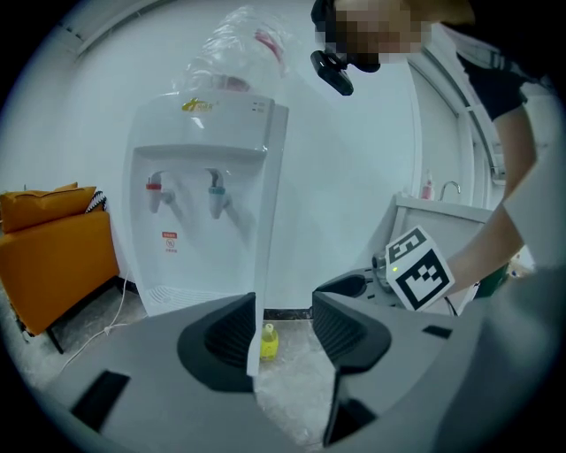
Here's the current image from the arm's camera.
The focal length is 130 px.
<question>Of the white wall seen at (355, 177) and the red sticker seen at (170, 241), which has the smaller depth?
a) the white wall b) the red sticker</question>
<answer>b</answer>
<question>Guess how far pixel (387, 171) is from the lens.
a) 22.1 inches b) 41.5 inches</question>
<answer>a</answer>
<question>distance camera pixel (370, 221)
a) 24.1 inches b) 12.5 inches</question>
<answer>a</answer>
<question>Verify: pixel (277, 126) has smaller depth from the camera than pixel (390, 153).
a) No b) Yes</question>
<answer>b</answer>
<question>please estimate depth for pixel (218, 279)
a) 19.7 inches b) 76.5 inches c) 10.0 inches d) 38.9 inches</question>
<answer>c</answer>
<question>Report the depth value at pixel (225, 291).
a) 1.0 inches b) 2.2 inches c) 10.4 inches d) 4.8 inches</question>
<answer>c</answer>
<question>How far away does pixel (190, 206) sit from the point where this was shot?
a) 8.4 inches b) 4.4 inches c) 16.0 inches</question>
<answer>a</answer>
